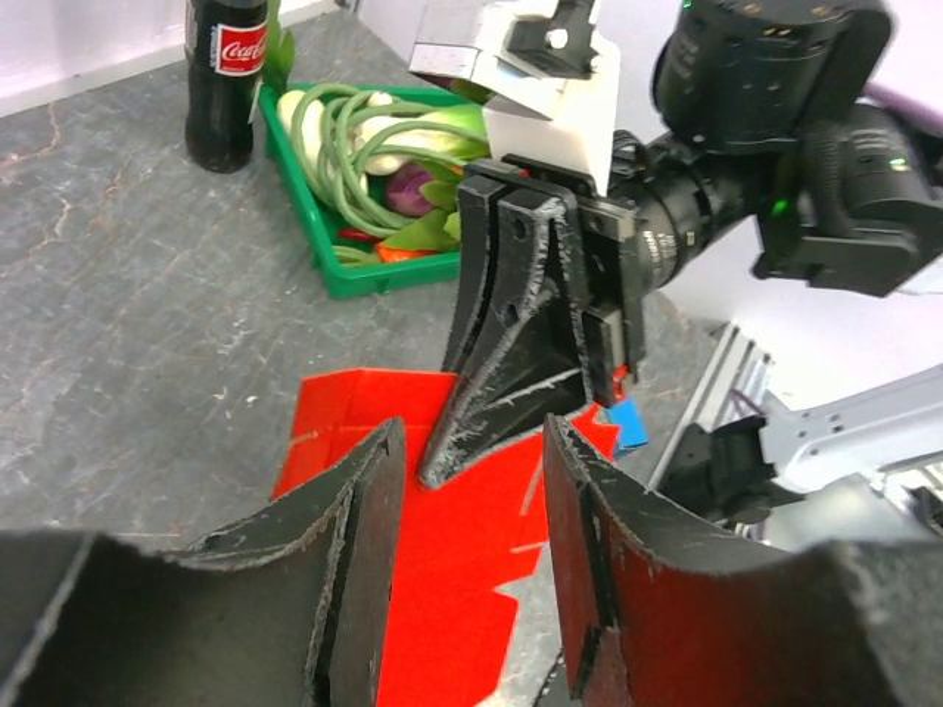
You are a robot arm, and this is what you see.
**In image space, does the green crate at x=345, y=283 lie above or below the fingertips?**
above

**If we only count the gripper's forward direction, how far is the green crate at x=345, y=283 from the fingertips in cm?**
31.2

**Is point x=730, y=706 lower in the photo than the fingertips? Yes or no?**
yes

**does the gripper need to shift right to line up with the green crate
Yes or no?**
no

